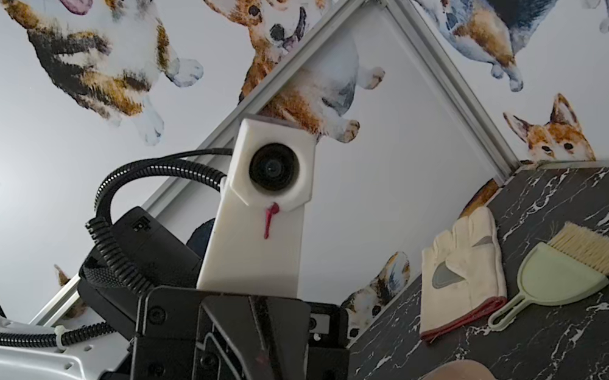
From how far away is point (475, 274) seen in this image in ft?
1.908

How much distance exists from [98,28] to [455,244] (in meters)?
0.684

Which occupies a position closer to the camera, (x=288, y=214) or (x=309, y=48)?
(x=288, y=214)

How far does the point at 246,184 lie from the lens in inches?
6.66

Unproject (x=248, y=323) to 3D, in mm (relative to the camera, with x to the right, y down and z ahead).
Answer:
(-21, 46, 143)

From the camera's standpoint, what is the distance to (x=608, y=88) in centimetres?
55.6

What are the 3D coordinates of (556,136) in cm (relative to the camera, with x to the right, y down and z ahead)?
(40.9, -7.6, 68.5)

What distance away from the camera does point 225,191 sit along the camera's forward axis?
176 millimetres

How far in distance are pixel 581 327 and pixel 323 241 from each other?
45.7 centimetres

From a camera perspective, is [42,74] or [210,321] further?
[42,74]

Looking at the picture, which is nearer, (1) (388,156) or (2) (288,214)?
(2) (288,214)

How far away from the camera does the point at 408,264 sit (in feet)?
2.663

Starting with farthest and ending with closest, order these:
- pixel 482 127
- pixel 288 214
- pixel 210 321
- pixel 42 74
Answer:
pixel 482 127 → pixel 42 74 → pixel 288 214 → pixel 210 321

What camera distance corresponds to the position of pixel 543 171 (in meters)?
0.689

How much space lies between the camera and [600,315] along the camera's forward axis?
0.399m

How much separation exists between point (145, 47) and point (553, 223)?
0.693m

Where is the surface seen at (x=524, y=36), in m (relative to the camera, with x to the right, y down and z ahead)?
(0.312, -0.197, 0.621)

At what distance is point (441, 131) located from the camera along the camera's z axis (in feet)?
2.703

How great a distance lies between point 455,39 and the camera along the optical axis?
29.41 inches

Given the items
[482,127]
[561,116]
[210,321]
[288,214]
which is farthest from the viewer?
[482,127]

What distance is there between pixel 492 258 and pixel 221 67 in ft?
1.771

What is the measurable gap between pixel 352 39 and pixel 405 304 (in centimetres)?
45.8

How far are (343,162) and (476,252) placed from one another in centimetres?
29.0
